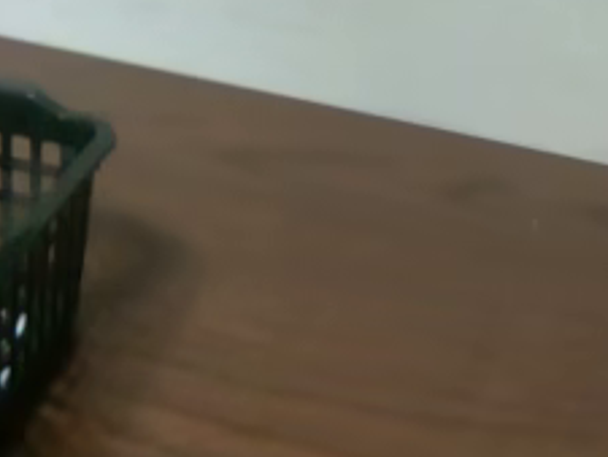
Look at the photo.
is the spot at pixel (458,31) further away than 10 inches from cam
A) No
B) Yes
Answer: B)
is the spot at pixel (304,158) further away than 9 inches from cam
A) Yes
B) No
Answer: A)
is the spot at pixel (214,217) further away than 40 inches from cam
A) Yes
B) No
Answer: B)
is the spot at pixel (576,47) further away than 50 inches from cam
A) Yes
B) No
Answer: B)
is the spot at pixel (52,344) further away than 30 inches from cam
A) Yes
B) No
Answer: B)
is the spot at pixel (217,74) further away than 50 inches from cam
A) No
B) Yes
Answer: A)
